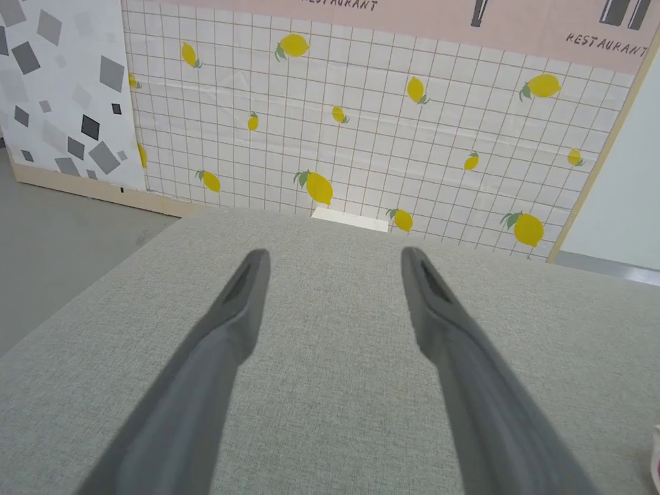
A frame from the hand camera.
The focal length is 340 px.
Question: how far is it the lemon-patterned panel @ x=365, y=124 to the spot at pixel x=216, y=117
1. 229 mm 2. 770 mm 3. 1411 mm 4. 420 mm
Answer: 4. 420 mm

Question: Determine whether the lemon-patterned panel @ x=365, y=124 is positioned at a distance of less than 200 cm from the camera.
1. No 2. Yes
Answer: 2. Yes

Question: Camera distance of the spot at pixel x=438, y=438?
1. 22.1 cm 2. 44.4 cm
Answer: 1. 22.1 cm

